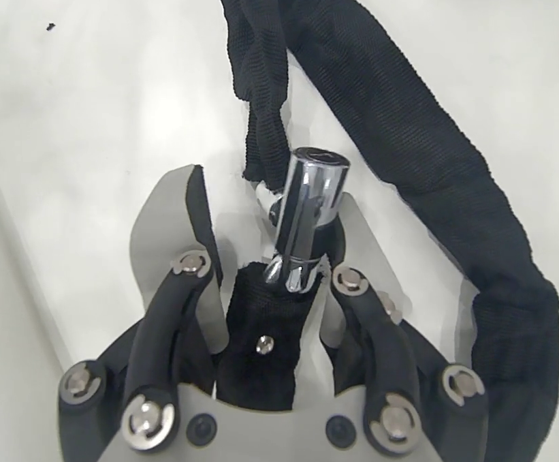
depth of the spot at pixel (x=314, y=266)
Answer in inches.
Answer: 4.2
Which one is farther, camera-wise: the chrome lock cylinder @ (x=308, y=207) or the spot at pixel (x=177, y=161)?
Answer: spot at pixel (x=177, y=161)
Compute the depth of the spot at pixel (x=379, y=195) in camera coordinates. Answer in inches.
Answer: 5.3
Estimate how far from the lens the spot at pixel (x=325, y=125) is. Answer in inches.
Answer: 5.5
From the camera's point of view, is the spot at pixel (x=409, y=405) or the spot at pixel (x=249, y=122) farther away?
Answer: spot at pixel (x=249, y=122)
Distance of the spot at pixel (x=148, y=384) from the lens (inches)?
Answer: 2.6
